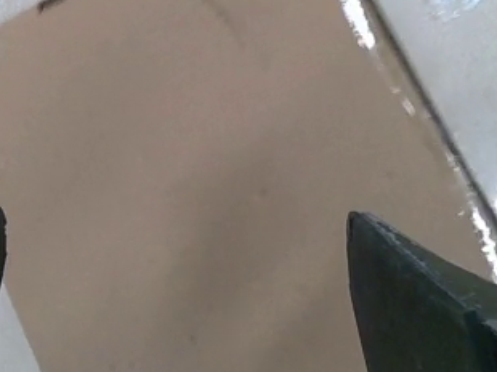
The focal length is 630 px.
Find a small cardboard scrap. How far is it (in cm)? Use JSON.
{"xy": [177, 129], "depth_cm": 24.9}
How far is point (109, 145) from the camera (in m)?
0.252
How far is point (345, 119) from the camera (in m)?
0.241
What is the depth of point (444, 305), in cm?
9.0
